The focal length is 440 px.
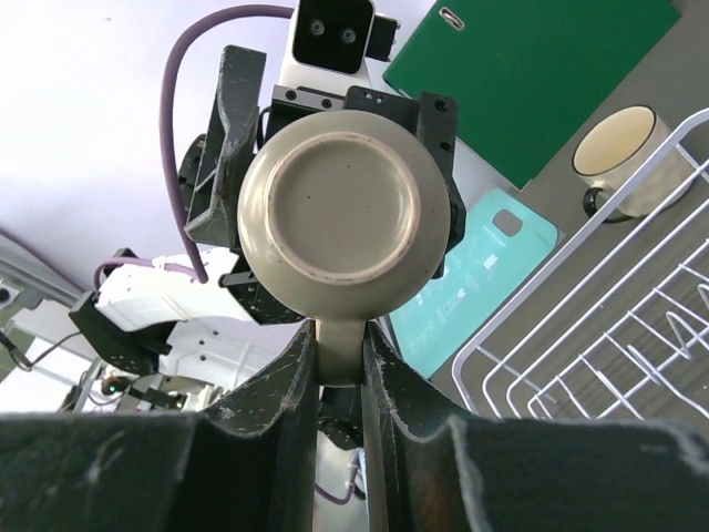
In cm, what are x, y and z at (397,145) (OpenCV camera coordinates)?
(1.1, -3.3, 11.5)

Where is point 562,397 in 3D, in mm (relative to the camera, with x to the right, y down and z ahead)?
(209, 128, 433)

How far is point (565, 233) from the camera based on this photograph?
1.836ft

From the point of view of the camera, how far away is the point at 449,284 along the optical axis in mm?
721

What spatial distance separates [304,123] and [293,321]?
0.269m

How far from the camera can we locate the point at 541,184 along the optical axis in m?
0.658

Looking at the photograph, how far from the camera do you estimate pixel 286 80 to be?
247 millimetres

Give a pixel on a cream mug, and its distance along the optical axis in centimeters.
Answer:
(624, 154), 45.8 centimeters

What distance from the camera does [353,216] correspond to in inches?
4.44

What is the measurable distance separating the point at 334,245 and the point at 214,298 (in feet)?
0.960

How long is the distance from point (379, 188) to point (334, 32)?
17.1 cm

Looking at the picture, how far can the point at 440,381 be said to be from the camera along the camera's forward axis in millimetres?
607

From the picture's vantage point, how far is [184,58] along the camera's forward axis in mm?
670

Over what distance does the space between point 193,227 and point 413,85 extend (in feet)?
1.768

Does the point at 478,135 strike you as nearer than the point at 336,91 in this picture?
No

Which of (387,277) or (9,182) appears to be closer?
(387,277)

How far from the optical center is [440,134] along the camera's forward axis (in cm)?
22.0
